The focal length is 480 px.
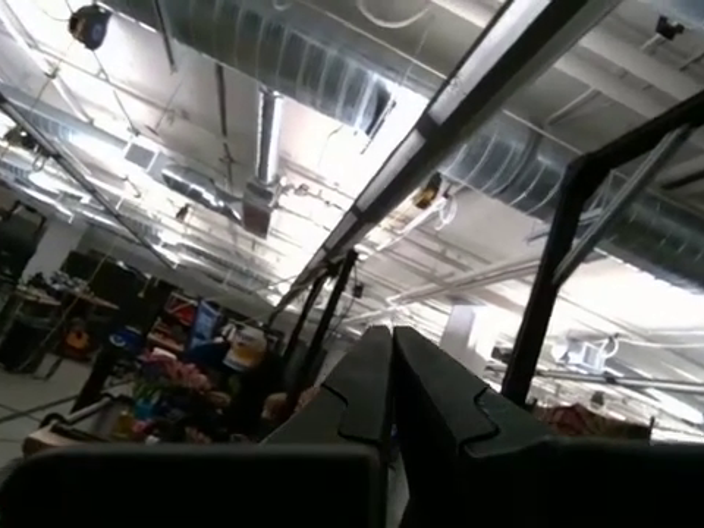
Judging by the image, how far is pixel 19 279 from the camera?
5.109m

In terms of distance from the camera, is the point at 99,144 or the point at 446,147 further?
the point at 99,144

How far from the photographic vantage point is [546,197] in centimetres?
267.8

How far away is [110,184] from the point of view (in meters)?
5.410

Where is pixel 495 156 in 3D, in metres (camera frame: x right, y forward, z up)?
(0.770, 2.565, 0.581)

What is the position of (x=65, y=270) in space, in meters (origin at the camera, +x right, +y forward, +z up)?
(-3.200, 5.265, -0.075)

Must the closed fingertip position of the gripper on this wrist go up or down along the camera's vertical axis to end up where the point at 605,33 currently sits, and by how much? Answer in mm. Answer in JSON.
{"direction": "up", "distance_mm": 938}

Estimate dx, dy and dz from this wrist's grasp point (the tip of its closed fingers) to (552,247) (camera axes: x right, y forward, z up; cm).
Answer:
(34.1, 72.3, 4.9)

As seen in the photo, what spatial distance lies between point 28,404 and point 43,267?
1.548 metres

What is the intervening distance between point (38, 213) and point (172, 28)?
12.700ft

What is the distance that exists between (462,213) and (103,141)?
359.1 centimetres

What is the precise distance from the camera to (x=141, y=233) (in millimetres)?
5469

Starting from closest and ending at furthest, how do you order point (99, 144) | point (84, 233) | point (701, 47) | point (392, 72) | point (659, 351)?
point (701, 47)
point (392, 72)
point (659, 351)
point (99, 144)
point (84, 233)

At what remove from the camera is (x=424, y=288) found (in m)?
5.224

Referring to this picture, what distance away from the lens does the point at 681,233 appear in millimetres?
2728

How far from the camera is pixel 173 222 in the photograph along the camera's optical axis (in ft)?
17.899

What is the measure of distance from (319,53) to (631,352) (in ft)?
12.506

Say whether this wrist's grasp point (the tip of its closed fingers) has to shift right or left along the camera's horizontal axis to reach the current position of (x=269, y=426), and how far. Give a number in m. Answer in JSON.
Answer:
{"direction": "left", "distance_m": 0.347}

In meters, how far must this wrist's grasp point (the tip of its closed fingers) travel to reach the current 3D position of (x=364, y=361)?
0.027

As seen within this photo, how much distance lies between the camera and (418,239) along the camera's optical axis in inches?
183.41

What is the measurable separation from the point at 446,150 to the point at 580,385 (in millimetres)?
3686

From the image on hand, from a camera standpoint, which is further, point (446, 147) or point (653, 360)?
point (653, 360)

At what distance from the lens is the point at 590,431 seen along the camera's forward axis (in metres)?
2.748

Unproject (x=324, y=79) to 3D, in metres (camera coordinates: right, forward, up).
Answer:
(-0.141, 2.458, 0.950)

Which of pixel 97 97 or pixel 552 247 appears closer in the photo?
pixel 552 247

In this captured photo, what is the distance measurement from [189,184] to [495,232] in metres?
3.105

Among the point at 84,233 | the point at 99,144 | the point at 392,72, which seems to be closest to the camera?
the point at 392,72
